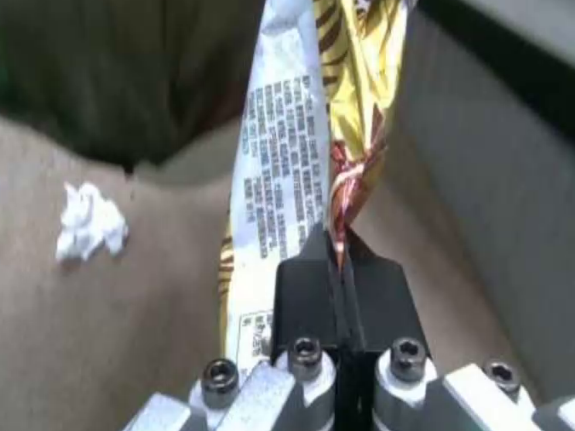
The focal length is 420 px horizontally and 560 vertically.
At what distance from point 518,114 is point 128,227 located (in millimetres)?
486

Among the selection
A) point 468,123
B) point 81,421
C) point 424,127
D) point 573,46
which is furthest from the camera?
point 424,127

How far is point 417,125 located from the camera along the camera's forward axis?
2.139 ft

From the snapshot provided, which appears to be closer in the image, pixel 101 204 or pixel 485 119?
pixel 485 119

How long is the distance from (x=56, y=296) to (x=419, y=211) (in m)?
0.492

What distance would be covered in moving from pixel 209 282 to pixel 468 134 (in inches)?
13.96

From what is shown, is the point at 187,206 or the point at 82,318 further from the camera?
the point at 187,206

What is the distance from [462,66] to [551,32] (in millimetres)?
174

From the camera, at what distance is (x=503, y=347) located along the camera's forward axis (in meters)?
0.491

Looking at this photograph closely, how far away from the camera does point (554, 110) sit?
373 millimetres

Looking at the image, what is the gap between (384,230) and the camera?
1.930 feet

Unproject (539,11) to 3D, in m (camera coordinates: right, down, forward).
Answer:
(0.203, -0.123, 0.335)

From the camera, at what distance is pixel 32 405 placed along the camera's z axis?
0.425 m

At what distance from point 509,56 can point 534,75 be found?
3.1cm

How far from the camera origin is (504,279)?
0.489 m

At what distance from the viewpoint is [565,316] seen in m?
0.406

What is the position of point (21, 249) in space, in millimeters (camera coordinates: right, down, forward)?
(-344, 34, 540)

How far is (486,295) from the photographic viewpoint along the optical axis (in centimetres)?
52.6

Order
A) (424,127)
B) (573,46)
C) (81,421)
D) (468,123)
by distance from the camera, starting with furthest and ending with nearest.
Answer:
1. (424,127)
2. (468,123)
3. (81,421)
4. (573,46)

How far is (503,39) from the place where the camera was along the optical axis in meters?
0.400

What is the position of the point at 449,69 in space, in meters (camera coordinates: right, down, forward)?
(0.209, -0.141, 0.536)

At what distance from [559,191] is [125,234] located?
0.507 meters
